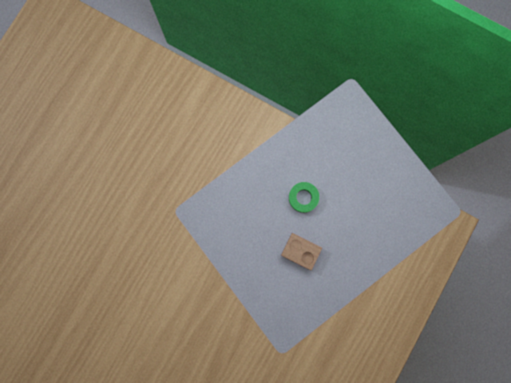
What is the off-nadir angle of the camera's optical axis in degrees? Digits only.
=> 7
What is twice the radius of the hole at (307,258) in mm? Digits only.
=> 25
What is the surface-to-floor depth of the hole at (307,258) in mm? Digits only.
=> 10
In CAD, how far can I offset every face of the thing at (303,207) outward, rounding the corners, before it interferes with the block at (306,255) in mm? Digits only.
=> 47
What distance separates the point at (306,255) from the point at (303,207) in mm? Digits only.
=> 98
